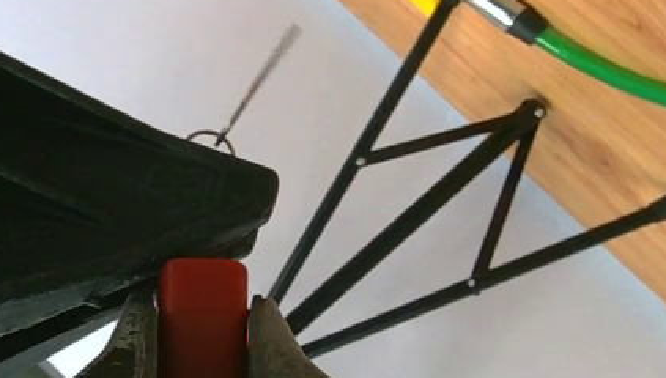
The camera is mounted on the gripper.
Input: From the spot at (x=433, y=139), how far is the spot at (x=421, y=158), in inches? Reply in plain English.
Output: Straight-line distance, the spot at (x=433, y=139) to the spot at (x=421, y=158): 8.9 in.
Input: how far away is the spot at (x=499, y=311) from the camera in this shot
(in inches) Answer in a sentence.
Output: Seen from the camera, the spot at (x=499, y=311) lies at a depth of 29.3 in.
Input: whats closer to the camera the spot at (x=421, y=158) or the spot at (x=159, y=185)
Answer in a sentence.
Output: When the spot at (x=421, y=158) and the spot at (x=159, y=185) are compared by distance to the camera, the closer is the spot at (x=159, y=185).
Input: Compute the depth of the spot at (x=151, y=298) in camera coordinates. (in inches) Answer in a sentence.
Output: The camera's distance to the spot at (x=151, y=298) comes out to 5.2 in.
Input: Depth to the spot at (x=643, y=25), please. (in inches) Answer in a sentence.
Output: The picture puts the spot at (x=643, y=25) at a depth of 16.9 in.
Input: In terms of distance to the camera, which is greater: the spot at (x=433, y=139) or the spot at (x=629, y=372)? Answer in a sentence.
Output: Of the spot at (x=433, y=139) and the spot at (x=629, y=372), the one with the larger depth is the spot at (x=629, y=372).
